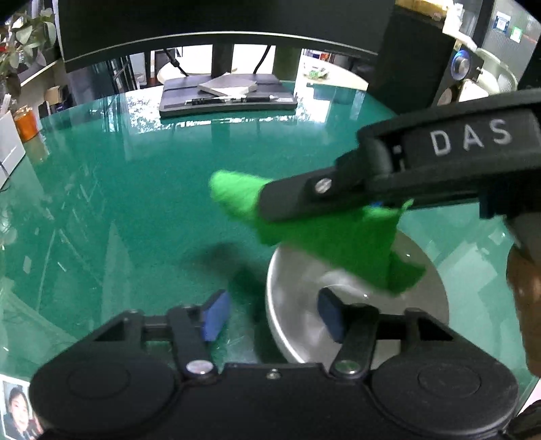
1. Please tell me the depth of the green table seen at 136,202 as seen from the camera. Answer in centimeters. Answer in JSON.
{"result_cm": 21.0}
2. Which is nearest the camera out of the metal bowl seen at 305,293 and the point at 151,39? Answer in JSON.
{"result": "metal bowl seen at 305,293"}
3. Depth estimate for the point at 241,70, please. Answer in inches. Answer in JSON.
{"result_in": 25.8}
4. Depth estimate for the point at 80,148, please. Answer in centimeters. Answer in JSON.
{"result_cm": 25.7}
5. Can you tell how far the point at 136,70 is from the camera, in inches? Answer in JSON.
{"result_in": 78.2}
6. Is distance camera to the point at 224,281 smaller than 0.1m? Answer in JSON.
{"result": false}
